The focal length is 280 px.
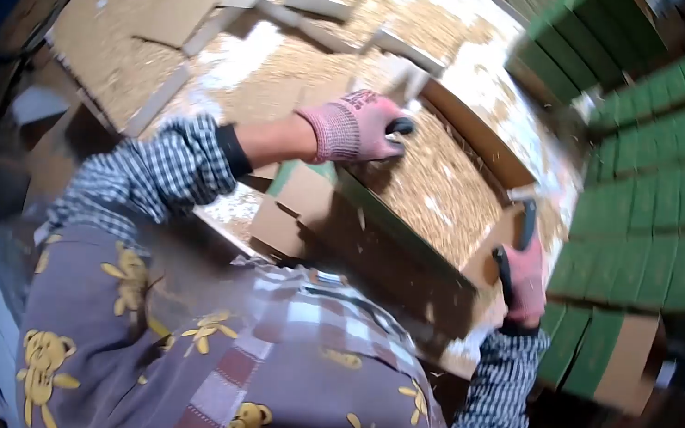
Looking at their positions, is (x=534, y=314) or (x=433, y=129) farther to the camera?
(x=433, y=129)

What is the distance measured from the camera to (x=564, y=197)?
0.72m

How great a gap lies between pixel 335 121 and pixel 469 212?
0.911 ft

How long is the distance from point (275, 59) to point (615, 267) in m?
1.01

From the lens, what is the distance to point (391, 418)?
0.17 meters

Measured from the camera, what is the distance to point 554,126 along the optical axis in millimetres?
721

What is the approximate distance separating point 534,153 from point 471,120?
0.53 metres

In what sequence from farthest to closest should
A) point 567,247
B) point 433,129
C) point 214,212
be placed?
point 567,247 → point 214,212 → point 433,129

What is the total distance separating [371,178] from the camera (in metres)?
0.38

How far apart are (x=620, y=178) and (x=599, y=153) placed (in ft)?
0.52

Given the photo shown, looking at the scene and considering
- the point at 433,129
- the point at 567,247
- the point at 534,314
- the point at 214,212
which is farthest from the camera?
the point at 567,247

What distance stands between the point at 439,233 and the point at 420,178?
0.09 metres

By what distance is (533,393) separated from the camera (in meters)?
0.64

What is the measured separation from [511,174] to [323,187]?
0.32 m

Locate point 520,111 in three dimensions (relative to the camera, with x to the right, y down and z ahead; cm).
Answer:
(54.8, -31.3, 70.9)

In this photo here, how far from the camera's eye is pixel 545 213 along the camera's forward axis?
696mm

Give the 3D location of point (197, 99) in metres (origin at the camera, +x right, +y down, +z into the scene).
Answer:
(-0.370, -0.280, 0.603)

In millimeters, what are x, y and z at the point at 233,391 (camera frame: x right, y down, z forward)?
(-67, 107, 136)

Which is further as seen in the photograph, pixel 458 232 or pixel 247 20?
pixel 247 20

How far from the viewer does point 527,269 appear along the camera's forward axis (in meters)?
0.30

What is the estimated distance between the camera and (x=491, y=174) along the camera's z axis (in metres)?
0.42

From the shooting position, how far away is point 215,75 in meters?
0.61
